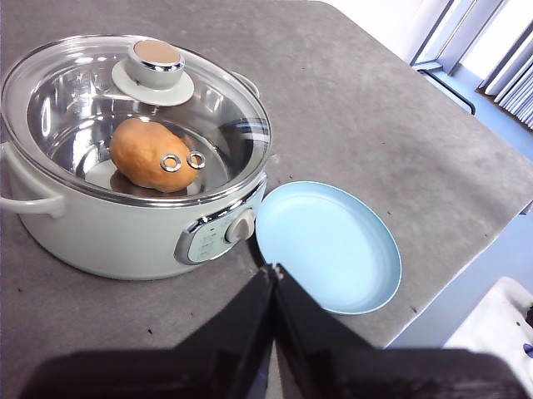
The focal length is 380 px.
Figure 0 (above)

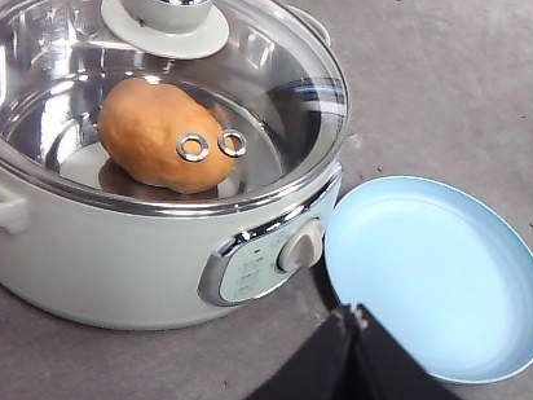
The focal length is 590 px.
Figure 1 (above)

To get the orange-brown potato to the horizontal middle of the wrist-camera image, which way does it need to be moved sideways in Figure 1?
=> right
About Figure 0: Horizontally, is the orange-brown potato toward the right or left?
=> left
